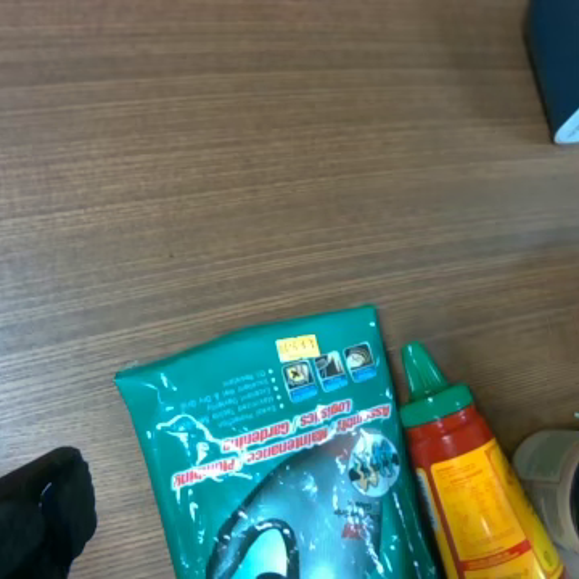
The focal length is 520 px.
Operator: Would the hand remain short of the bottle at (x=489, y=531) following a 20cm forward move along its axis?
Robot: nope
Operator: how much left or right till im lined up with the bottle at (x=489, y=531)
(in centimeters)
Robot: 7.3cm to the right
